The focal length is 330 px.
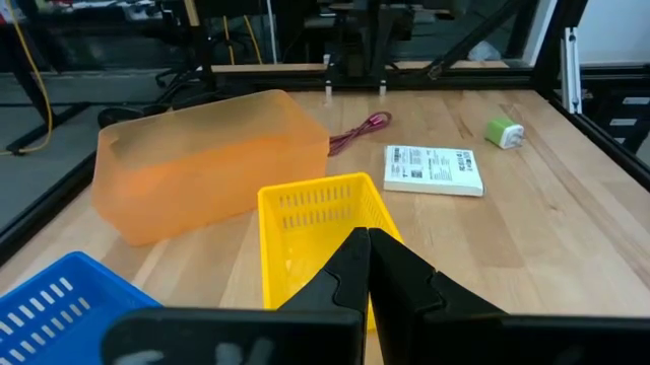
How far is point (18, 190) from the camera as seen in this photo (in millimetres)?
1900

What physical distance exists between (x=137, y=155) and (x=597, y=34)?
8.986ft

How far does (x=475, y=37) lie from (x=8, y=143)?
10.241 ft

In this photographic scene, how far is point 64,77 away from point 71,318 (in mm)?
4297

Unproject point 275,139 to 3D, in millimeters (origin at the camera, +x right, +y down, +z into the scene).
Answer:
(-82, -74, 519)

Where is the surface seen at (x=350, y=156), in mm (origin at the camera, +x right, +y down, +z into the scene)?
(33, -42, 475)

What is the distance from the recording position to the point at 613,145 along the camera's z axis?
1.557 ft

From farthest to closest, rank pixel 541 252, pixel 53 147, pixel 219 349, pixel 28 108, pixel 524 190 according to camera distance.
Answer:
pixel 28 108 → pixel 53 147 → pixel 524 190 → pixel 541 252 → pixel 219 349

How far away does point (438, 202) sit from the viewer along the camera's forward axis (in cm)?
39.0

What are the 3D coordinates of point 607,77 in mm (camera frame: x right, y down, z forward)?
(532, -207, 619)

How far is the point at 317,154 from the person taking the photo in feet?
1.27

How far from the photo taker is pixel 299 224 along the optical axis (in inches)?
13.75

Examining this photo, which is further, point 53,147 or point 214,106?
point 53,147

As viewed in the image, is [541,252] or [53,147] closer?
[541,252]

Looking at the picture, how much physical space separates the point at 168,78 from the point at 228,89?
126.35 inches

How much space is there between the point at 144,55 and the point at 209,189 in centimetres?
376.8

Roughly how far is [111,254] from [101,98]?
10.890 feet

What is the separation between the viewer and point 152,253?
1.117ft

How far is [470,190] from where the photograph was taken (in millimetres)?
389

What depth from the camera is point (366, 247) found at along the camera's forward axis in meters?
0.09

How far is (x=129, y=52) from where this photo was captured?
337.0 cm

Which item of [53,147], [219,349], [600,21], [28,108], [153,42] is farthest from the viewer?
[153,42]

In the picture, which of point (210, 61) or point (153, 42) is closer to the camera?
point (210, 61)
